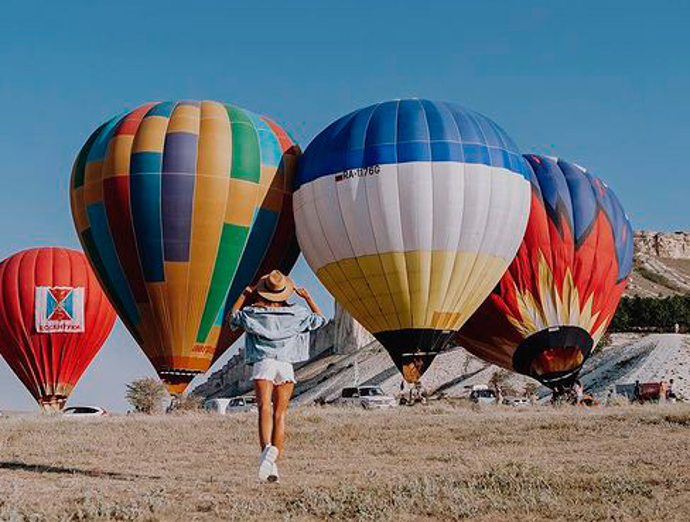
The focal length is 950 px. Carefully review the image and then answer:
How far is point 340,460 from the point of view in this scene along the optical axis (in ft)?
45.8

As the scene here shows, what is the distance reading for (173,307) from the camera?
34.7 meters

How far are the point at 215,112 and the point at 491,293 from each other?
12.8 m

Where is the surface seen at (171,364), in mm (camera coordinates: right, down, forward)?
(-6454, 3839, 35418)

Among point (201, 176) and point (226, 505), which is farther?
point (201, 176)

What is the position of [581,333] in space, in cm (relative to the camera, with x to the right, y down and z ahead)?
(963, 291, 3964)

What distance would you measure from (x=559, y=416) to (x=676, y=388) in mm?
41531

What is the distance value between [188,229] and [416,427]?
16684 millimetres

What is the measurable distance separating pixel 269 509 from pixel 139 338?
2873 cm

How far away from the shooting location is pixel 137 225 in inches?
1340

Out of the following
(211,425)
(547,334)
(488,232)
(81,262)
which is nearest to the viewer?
(211,425)

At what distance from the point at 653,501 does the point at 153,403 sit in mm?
60133

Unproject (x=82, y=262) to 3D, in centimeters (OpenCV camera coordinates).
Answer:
(-1287, 8, 4616)

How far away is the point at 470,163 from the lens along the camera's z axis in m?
32.5

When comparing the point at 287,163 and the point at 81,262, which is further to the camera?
the point at 81,262

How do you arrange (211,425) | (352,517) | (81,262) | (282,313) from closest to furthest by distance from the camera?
(352,517)
(282,313)
(211,425)
(81,262)

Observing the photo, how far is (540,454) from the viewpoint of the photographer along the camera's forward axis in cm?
1425

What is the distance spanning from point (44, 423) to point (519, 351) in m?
22.4

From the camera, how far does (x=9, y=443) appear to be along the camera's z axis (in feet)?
53.7

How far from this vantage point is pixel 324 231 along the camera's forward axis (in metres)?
33.3

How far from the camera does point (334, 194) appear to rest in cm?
3280

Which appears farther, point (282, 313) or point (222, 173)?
point (222, 173)

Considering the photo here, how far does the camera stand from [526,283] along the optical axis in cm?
3800
